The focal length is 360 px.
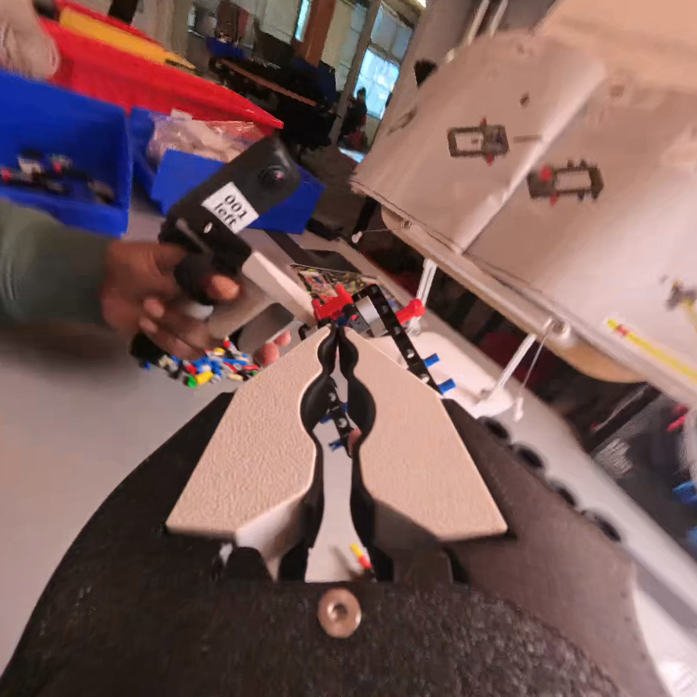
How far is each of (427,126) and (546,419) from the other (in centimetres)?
40.7

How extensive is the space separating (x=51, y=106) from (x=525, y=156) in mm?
660

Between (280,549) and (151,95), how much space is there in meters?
0.86

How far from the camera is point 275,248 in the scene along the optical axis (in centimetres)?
62.8

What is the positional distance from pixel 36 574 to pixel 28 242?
7.88 inches

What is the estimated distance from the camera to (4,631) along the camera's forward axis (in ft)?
0.53

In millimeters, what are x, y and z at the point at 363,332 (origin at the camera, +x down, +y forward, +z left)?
(-9, 206, -8)

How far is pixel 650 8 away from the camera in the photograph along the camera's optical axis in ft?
1.10

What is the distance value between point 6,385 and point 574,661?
352 millimetres

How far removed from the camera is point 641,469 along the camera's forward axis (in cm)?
41.6

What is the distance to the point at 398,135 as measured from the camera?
17.30 inches

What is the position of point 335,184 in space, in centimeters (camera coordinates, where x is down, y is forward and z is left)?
(-207.6, 466.5, 18.1)

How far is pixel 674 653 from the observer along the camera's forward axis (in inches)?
11.11

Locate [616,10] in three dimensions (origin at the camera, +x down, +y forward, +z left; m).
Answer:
(-0.311, 0.350, -0.246)

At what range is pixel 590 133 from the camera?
325 millimetres

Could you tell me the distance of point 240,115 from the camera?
2.578 ft

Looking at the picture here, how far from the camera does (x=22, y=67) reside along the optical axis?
0.54 metres

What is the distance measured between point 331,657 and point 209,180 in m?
0.32
